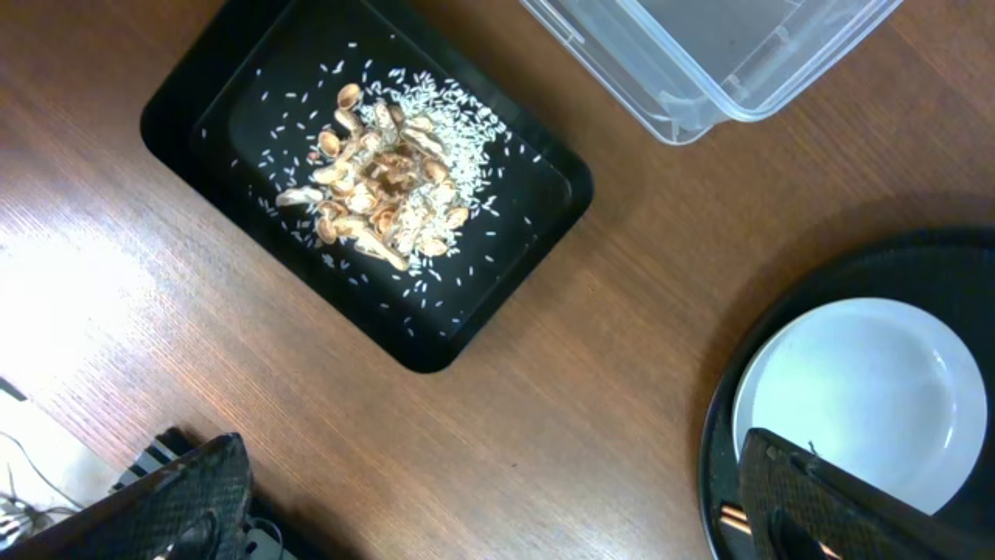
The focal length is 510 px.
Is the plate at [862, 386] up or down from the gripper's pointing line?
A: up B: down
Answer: B
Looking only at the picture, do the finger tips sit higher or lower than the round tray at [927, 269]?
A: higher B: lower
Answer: B
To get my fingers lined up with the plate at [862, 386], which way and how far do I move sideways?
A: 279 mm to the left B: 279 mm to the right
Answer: B
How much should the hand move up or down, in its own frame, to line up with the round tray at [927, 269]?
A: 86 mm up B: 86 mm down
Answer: B
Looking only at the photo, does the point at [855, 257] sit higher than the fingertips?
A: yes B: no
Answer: A
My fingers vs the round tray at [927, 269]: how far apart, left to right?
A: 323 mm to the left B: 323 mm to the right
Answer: B
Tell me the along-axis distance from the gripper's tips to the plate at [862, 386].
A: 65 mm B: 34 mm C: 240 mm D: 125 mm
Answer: C
